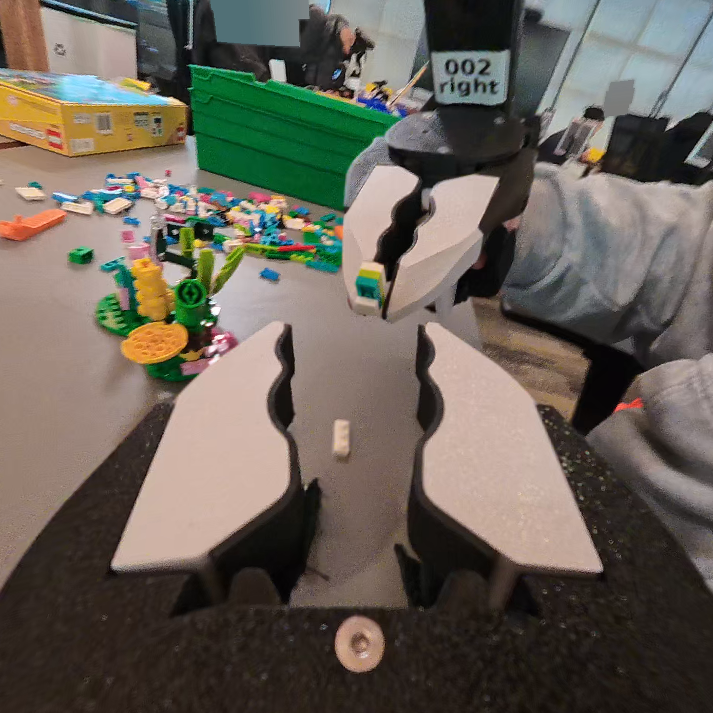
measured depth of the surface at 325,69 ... 100.8in.
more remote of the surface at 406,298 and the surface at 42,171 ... The surface at 42,171.
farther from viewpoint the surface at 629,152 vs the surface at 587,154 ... The surface at 587,154.
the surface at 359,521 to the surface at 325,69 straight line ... 118.5in.
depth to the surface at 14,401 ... 8.0in.
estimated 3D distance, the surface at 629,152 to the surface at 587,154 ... 45.2in.
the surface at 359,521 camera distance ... 7.7in.
